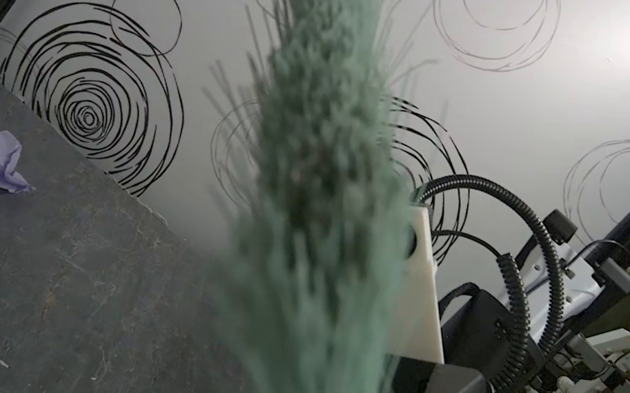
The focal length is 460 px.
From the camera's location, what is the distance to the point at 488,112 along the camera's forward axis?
738 mm

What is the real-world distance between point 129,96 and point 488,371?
2.230 feet

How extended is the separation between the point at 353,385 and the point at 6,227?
1.917 ft

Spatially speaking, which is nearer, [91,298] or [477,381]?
[477,381]

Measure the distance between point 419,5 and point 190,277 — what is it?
0.52 metres

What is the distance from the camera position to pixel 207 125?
777mm

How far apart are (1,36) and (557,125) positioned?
3.046 ft

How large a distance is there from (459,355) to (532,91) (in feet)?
1.79

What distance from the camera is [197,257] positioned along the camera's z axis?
0.76 metres

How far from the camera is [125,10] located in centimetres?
73.3

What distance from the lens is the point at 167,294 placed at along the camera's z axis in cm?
65.7

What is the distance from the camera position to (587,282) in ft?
1.40

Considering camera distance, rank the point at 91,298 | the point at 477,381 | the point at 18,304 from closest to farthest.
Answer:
1. the point at 477,381
2. the point at 18,304
3. the point at 91,298

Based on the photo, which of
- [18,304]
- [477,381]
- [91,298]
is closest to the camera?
[477,381]

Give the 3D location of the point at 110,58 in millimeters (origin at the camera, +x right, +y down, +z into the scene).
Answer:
(-338, -217, 757)

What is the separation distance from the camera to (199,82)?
758 mm

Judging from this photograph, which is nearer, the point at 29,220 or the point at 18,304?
the point at 18,304

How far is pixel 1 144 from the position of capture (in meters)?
0.56

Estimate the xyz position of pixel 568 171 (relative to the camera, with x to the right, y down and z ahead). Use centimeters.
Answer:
(42.4, -4.2, 76.0)

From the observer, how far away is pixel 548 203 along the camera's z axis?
0.78 metres

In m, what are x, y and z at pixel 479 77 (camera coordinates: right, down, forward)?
(0.267, -0.181, 0.722)

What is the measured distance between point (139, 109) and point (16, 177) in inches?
9.89
